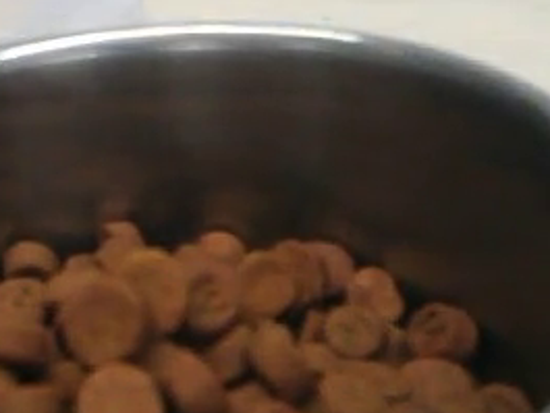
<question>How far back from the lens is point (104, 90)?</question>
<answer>0.130 meters or so.</answer>
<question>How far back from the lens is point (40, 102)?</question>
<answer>0.128 meters or so.</answer>
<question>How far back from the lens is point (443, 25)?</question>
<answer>0.443 meters or so.</answer>
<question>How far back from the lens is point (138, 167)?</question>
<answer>0.133 meters or so.</answer>
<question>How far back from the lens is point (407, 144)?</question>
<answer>0.128 meters or so.</answer>
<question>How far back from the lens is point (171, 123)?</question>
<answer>0.133 meters or so.</answer>
